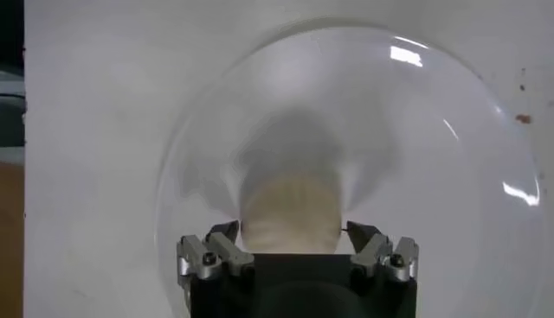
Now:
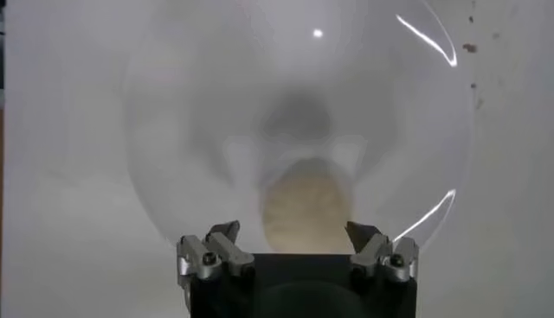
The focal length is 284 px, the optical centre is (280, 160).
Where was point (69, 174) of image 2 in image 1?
[102, 289]
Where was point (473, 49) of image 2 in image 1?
[528, 120]
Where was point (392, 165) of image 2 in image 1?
[452, 254]
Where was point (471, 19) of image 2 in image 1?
[522, 87]
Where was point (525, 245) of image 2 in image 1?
out of view
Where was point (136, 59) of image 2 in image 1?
[170, 158]
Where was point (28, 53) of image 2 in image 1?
[57, 160]
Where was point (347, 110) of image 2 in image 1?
[399, 197]
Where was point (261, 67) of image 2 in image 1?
[305, 159]
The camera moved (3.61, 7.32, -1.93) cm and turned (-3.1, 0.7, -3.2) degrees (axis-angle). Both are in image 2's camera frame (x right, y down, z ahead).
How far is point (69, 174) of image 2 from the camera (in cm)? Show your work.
Match in image 1: (102, 289)
Lens distortion: small
Without the rotation = (102, 289) rotated by (3.1, -0.7, 3.2) degrees = (95, 262)
Parallax in y = 262 − 174 = 88 px
Pixels from centre = 262 − 160 = 102 px
Depth = (focal length × move down − pixels from centre × move ahead) / parallax = (284 × 7.32 − 102 × (-1.93)) / 88 = (2078.88 − (-196.86)) / 88 = 2275.74 / 88 = 25.9 cm
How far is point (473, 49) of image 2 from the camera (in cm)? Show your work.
Match in image 1: (528, 120)
Lens distortion: small
Without the rotation = (528, 120) rotated by (3.1, -0.7, 3.2) degrees = (526, 119)
Parallax in y = 119 − 49 = 70 px
Pixels from centre = 119 − 160 = -41 px
Depth = (focal length × move down − pixels from centre × move ahead) / parallax = (284 × 7.32 − (-41) × (-1.93)) / 70 = (2078.88 − 79.13) / 70 = 1999.75 / 70 = 28.6 cm
